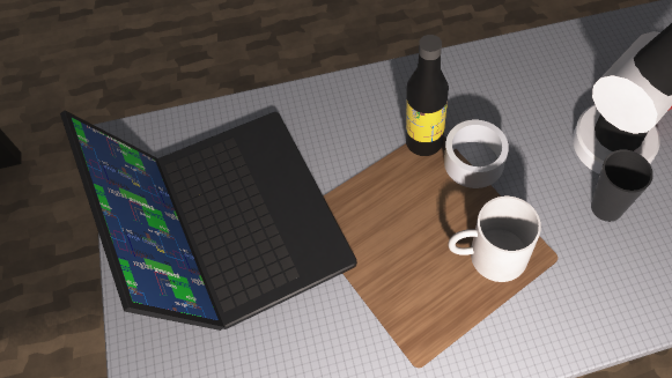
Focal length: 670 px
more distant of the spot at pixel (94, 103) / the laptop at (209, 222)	spot at pixel (94, 103)
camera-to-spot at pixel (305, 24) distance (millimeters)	2474
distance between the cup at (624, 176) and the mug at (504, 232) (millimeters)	193
